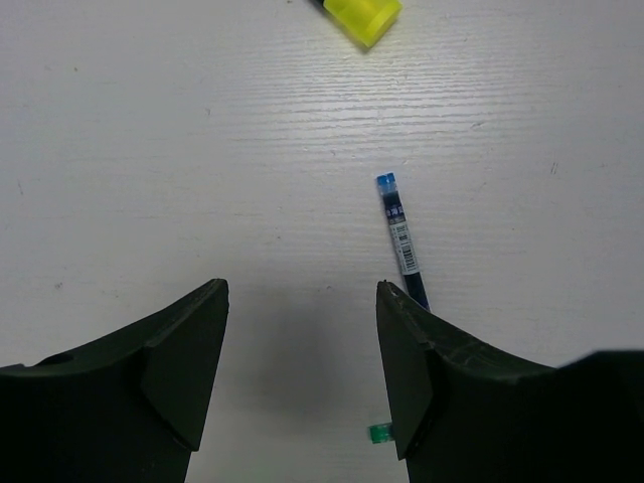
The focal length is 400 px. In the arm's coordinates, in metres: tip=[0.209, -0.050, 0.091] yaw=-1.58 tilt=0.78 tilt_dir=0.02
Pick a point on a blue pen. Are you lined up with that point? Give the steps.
Blue pen: pixel (403, 235)
Spot straight below the gripper: (310, 258)
Gap right in the picture ~ 0.052 m
Gap up in the picture ~ 0.014 m
Picture right, in the arm's axes = (cos(yaw), sin(yaw)) = (cos(-1.58), sin(-1.58)) = (-0.009, -1.000)
Picture up, in the arm's axes = (-sin(yaw), cos(yaw)) = (1.000, -0.009)
Move = gap right * picture right + gap up * picture up = 0.052 * (-0.009, -1.000) + 0.014 * (1.000, -0.009) = (0.014, -0.052) m
Target = tip + move = (0.209, -0.050) + (0.014, -0.052) = (0.223, -0.102) m
Length of the move = sqrt(0.014**2 + (-0.052)**2) = 0.054 m
Lined up (within 0.02 m)? 0.054 >= 0.02, so no
